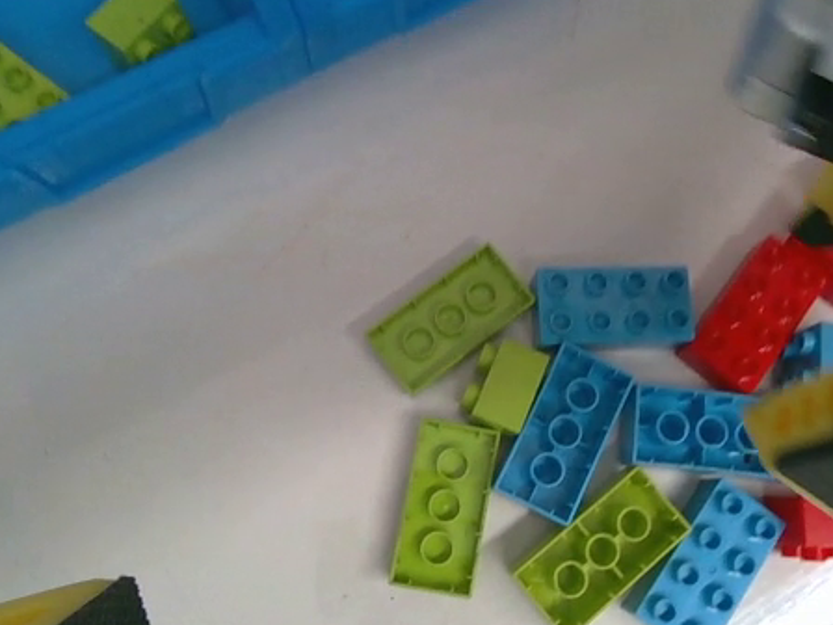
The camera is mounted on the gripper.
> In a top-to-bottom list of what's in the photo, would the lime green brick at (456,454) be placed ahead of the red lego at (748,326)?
no
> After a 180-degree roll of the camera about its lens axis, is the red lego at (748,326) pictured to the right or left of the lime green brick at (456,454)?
left
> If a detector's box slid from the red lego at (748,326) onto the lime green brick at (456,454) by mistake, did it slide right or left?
left
